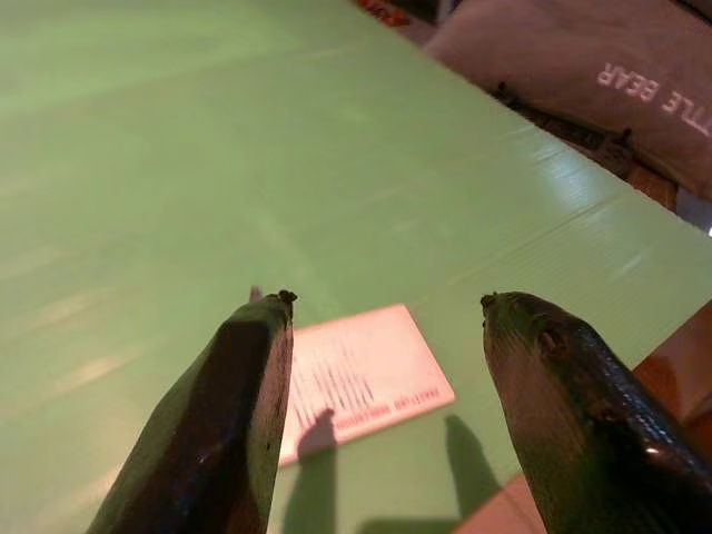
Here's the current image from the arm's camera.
Prompt: Say the depth of the white card-like tag at (356, 378).
A) 6.9 inches
B) 4.3 inches
C) 2.7 inches
Response: A

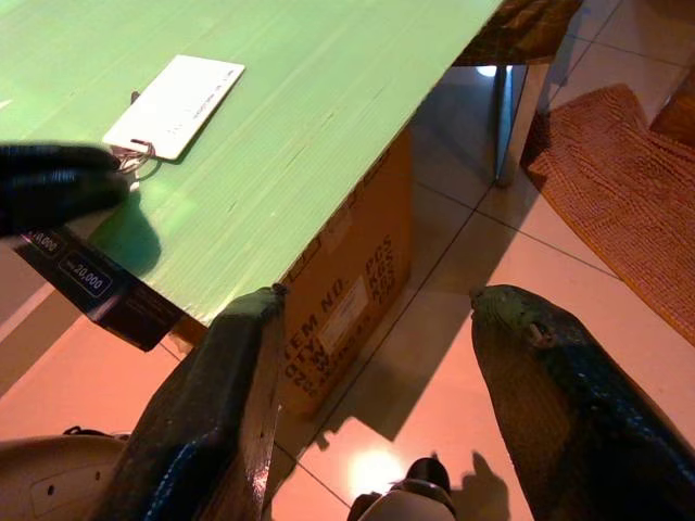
Prompt: Say the depth of the spot at pixel (532, 470).
A) 5.0 inches
B) 1.8 inches
C) 1.1 inches
D) 3.0 inches
Response: D

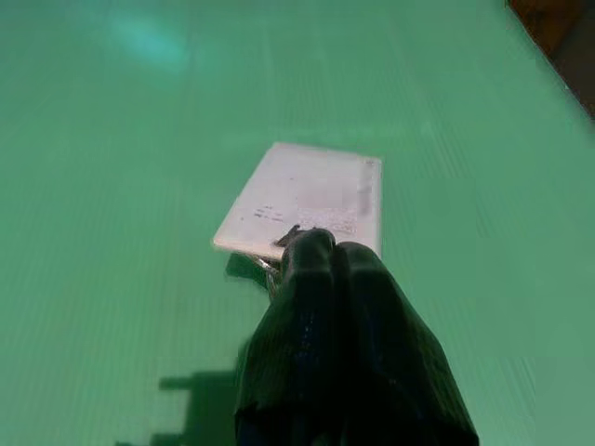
Prompt: Say the depth of the card at (307, 195).
A) 11.7 inches
B) 5.6 inches
Response: B

